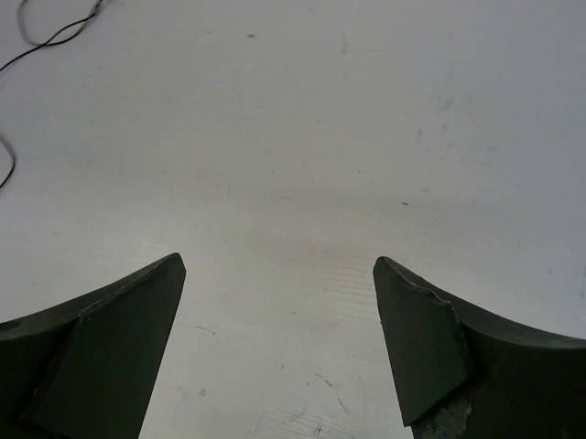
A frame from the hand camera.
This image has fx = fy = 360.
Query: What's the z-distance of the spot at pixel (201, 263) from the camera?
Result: 33.6 cm.
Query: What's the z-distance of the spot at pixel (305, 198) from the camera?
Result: 33.5 cm.
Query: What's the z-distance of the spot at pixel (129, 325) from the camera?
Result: 10.2 cm.
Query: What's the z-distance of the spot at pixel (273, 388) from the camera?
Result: 28.8 cm.
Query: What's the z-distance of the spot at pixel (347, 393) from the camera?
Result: 27.5 cm.
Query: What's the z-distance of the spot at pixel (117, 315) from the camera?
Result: 9.4 cm.
